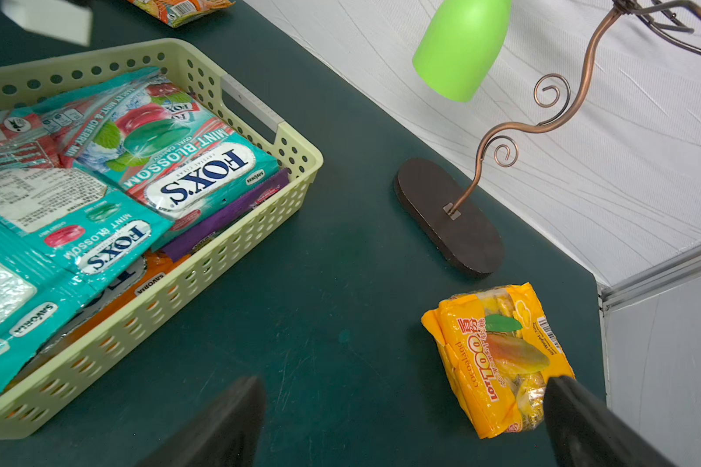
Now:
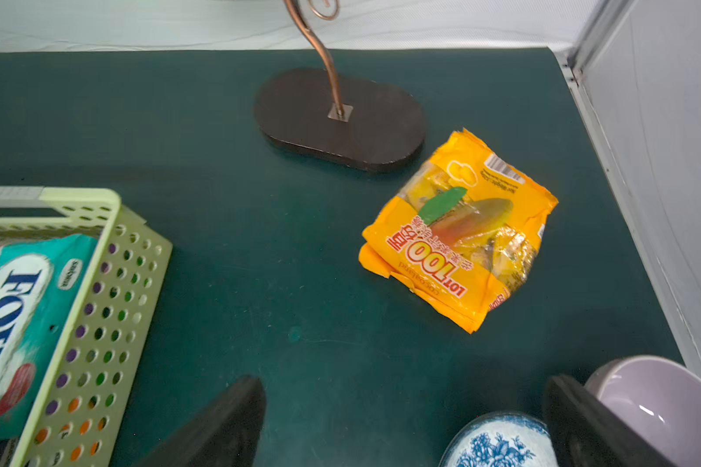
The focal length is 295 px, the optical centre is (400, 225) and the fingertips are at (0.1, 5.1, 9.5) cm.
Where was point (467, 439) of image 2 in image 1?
out of view
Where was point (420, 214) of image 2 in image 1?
[485, 319]
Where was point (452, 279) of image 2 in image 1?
[490, 383]
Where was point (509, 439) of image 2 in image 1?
out of view
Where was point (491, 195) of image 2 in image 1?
[534, 344]
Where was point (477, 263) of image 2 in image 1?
[508, 386]
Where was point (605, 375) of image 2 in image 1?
out of view
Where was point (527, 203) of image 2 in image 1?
[558, 369]
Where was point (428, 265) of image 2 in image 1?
[479, 359]
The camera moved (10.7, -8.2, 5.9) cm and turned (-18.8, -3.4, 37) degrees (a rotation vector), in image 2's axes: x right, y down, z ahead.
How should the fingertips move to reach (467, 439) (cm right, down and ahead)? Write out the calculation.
In image 1: out of view, so can't triangulate
Depth ≈ 22.9 cm
Right of the camera ≈ 5.2 cm
Down from the camera ≈ 15.5 cm
From the fingertips = (right, down, depth) − fingertips = (5.2, 15.5, 22.9) − (0.1, 5.1, 9.5) = (5.1, 10.4, 13.4) cm
Would closing now pinch that exact spot? no
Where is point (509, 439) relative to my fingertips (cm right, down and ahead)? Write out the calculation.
In image 1: out of view, so can't triangulate
Depth ≈ 23.7 cm
Right of the camera ≈ 8.7 cm
Down from the camera ≈ 16.1 cm
From the fingertips = (right, down, depth) − fingertips = (8.7, 16.1, 23.7) − (0.1, 5.1, 9.5) = (8.6, 11.0, 14.2) cm
Would closing now pinch that exact spot? no
